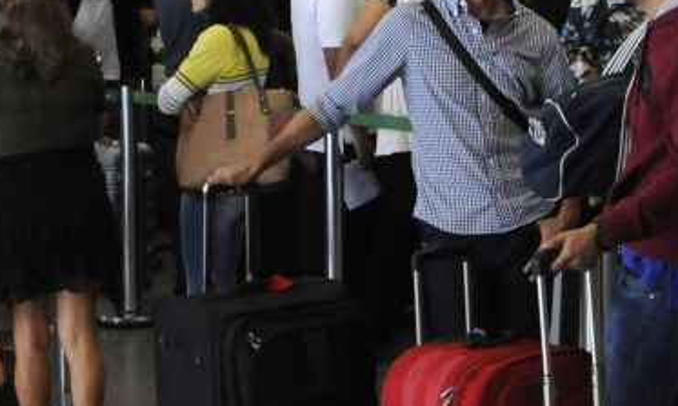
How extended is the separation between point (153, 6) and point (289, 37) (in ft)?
4.95

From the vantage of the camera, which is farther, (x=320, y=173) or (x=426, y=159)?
(x=320, y=173)

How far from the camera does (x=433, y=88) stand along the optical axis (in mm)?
4928

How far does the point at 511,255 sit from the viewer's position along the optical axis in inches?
195

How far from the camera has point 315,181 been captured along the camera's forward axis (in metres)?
8.00

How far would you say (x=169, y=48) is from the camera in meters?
8.25

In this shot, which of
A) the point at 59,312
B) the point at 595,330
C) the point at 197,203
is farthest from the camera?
the point at 197,203

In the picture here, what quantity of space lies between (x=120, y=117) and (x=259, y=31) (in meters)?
1.90

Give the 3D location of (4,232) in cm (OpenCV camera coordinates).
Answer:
(-89, 8, 590)

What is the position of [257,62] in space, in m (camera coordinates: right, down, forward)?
(-0.27, -0.46, 7.23)

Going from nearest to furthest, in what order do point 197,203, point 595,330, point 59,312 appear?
point 595,330
point 59,312
point 197,203

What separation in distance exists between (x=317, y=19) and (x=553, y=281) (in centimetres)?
283

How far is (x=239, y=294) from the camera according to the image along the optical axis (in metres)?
4.94

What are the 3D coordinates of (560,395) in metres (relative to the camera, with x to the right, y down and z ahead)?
(0.45, 0.39, 4.43)

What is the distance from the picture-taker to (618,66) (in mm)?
4616

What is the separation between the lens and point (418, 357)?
4.51m

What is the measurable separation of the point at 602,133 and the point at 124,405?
10.2ft

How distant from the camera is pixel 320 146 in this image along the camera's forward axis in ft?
25.5

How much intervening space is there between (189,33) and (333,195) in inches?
58.7

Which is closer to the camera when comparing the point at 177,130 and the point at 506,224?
the point at 506,224

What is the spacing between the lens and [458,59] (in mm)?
4909

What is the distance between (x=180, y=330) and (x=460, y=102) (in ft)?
2.63

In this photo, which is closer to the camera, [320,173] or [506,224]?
[506,224]
